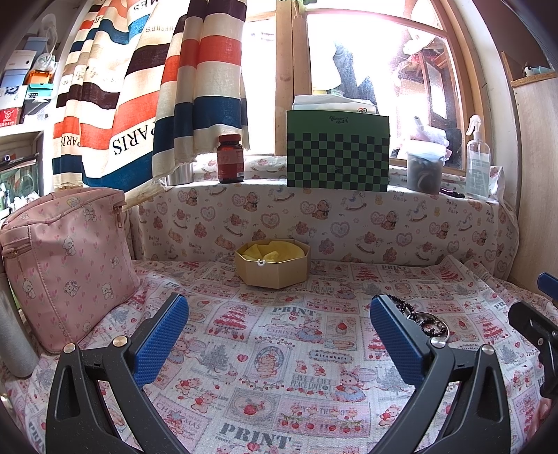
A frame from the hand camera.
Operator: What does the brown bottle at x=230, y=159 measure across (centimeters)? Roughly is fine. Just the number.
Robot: 6
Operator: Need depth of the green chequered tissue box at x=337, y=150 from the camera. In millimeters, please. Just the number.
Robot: 320
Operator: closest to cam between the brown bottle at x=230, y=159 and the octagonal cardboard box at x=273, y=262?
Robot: octagonal cardboard box
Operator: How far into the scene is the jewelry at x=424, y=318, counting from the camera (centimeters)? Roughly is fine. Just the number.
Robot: 22
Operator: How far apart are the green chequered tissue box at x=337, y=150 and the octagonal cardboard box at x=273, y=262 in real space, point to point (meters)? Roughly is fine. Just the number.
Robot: 0.20
